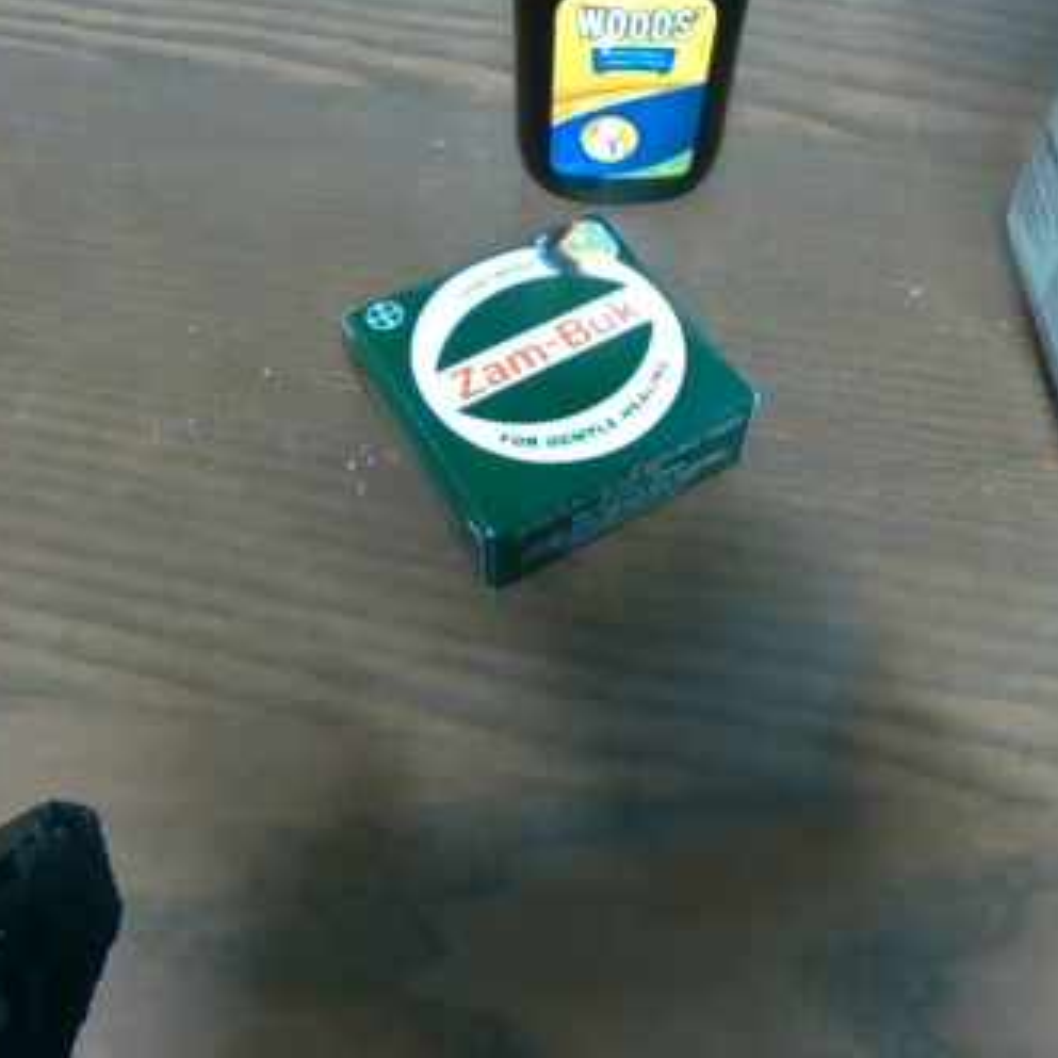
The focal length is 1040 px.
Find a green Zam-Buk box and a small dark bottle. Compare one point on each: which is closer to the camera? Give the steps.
Green Zam-Buk box: pixel (548, 413), depth ~ 20.7 cm
Small dark bottle: pixel (631, 52), depth ~ 23.4 cm
Comparison: 20.7 < 23.4
Closer: green Zam-Buk box
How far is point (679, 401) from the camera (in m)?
0.211
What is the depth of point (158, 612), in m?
0.209
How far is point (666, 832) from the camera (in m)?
0.190
